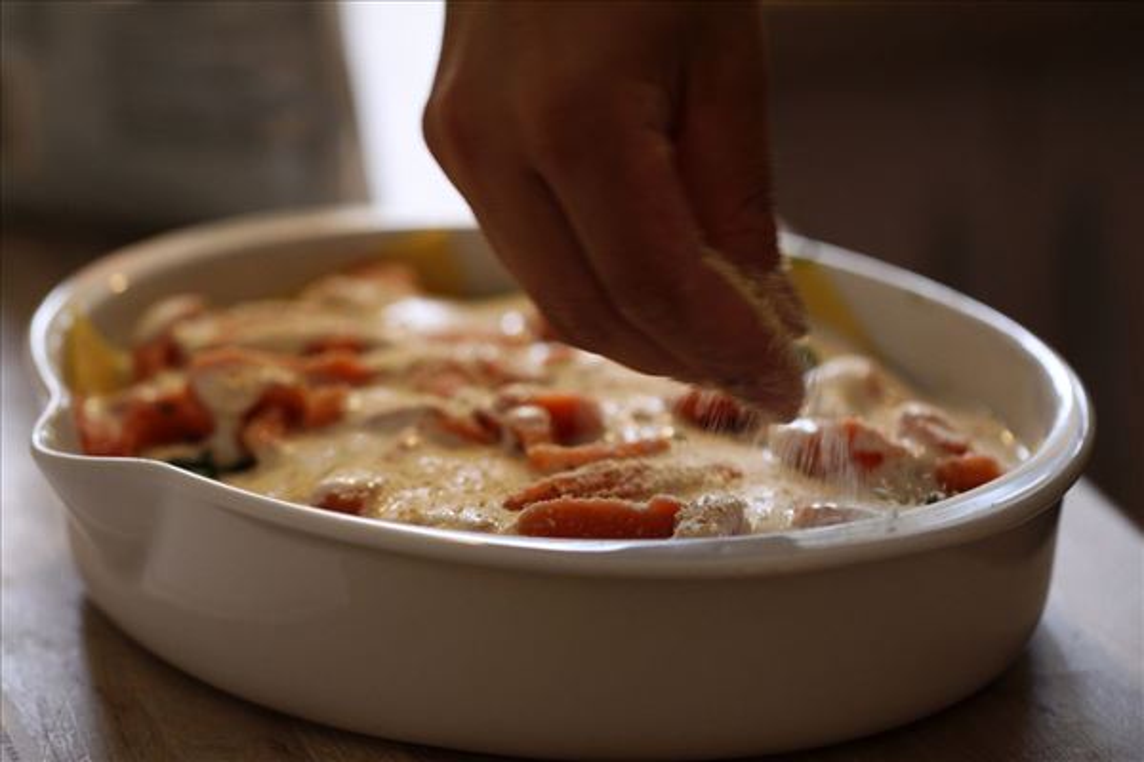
How far does the camera sit from the dish rim seen at (586, 559)?
1: 0.07 metres 2: 0.60 metres 3: 0.14 metres 4: 0.29 metres
-> 2: 0.60 metres
From the camera's point of view, which is nearer: point (1022, 378) or point (449, 559)?
1: point (449, 559) 2: point (1022, 378)
-> 1: point (449, 559)
Between point (824, 265) and point (65, 627), which is at greater depth?
1: point (824, 265) 2: point (65, 627)
-> 1: point (824, 265)
From point (824, 265), how far is the dish rim seen at (586, 559)?
1: 0.15 metres 2: 0.30 metres 3: 0.59 metres 4: 1.15 metres
-> 2: 0.30 metres
Measure the straight-line distance from point (1022, 378) to point (449, 559).
1: 1.31 metres 2: 0.25 metres 3: 0.75 metres 4: 0.43 metres
-> 2: 0.25 metres
